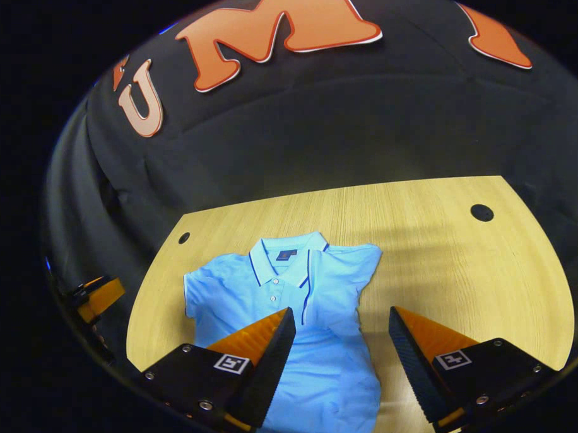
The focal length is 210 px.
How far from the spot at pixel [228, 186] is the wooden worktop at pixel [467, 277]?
Approximately 61.9 cm.
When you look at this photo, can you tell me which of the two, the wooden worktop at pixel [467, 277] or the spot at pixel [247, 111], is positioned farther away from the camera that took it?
The spot at pixel [247, 111].
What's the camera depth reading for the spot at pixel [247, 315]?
Approximately 31.9 cm.
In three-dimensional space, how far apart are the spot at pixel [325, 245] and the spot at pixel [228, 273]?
Approximately 22.1 cm.
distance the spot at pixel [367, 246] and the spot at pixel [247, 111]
Approximately 37.3 cm.
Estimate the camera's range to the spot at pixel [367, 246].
Approximately 32.1 cm.
